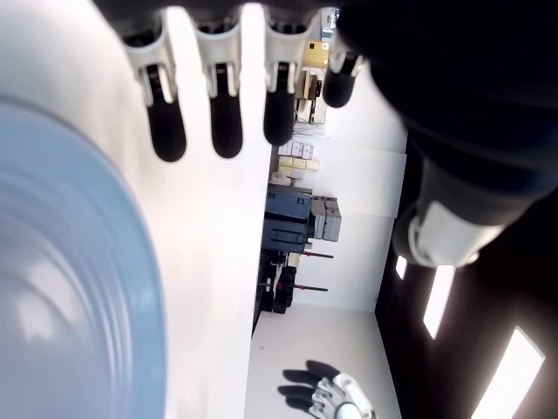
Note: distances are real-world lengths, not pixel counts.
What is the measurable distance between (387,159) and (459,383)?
284.8 centimetres

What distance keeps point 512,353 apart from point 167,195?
256.0cm

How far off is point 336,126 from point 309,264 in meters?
1.88

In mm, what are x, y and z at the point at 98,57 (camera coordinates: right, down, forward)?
(-63, -55, 107)

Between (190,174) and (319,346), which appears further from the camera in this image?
(319,346)

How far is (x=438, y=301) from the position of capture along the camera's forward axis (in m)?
3.38

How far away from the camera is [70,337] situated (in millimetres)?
108

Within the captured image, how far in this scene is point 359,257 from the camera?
4.87 m

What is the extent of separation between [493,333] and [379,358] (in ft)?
6.42

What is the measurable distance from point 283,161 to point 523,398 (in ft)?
12.44

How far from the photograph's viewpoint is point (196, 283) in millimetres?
279

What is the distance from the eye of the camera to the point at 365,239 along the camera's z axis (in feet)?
15.68

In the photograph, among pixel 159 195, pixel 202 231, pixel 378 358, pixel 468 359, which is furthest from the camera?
pixel 378 358

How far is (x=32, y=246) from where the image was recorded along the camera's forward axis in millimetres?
89

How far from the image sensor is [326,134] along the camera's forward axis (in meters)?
4.41

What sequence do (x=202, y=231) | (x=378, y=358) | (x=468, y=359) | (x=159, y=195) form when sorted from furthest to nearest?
1. (x=378, y=358)
2. (x=468, y=359)
3. (x=202, y=231)
4. (x=159, y=195)

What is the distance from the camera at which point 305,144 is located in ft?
14.66

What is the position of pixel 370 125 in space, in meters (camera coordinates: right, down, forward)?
(1.155, -1.058, 4.313)

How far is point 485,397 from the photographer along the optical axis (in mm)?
1951

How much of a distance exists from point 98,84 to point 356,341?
4747 millimetres

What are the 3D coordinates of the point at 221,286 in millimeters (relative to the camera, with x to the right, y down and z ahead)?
(-57, 78, 370)

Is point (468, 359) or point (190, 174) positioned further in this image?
point (468, 359)

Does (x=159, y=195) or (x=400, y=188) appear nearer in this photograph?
(x=159, y=195)
